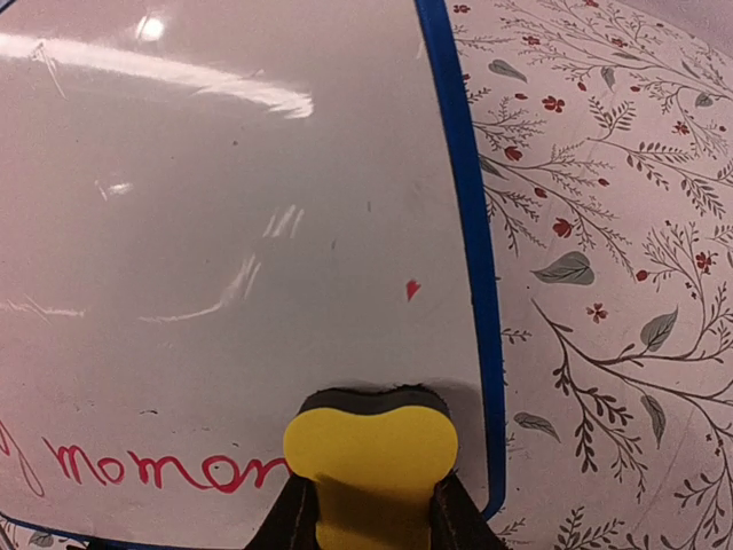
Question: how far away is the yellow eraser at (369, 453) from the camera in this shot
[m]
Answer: By my estimate, the yellow eraser at (369, 453) is 0.079 meters from the camera.

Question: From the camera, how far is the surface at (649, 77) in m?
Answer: The surface at (649, 77) lies at roughly 0.234 meters from the camera.

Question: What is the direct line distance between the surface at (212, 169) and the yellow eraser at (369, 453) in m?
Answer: The 3D distance between the surface at (212, 169) and the yellow eraser at (369, 453) comes to 0.068 meters.

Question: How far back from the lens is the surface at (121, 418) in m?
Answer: From the lens, the surface at (121, 418) is about 0.097 meters away.

